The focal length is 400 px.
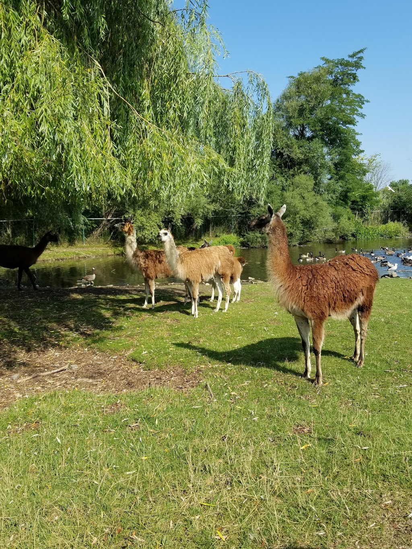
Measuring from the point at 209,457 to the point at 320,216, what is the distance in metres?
35.3

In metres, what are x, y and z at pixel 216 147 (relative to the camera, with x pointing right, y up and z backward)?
(0.23, 2.72, -8.60)

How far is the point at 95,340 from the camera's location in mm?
7852

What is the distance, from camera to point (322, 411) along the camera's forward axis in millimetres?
4480

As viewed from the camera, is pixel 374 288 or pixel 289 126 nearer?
pixel 374 288

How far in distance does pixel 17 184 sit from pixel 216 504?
4.26 m

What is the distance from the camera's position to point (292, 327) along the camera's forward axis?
27.5 feet

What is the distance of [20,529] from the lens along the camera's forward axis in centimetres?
291

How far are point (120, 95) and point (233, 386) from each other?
482 centimetres

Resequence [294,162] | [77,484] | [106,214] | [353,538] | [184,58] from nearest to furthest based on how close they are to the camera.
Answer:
[353,538] < [77,484] < [184,58] < [106,214] < [294,162]

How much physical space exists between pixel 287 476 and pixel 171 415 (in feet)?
5.18

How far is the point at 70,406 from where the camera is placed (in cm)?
487

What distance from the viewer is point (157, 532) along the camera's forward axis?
2.87 m

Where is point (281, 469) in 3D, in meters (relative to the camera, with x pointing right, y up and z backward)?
(0.65, -1.69, -3.48)

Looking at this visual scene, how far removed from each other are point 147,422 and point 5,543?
1.77 m

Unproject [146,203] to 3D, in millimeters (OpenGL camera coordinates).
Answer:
(-1698, 2024, -11391)

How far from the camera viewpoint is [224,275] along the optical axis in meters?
10.5

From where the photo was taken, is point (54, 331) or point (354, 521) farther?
point (54, 331)

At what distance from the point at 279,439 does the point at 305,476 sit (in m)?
0.57

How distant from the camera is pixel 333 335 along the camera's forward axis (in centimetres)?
769

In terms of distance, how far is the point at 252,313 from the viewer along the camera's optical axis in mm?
9875

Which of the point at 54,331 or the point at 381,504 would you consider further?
the point at 54,331

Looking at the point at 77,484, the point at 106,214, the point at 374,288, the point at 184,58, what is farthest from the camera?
the point at 106,214
